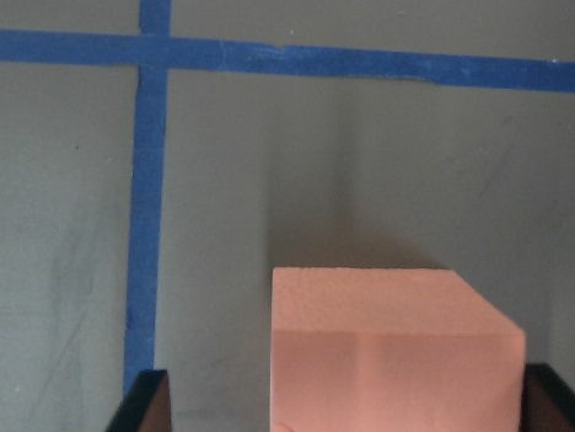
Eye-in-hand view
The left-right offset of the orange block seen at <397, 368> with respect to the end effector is 1.1 cm to the right.
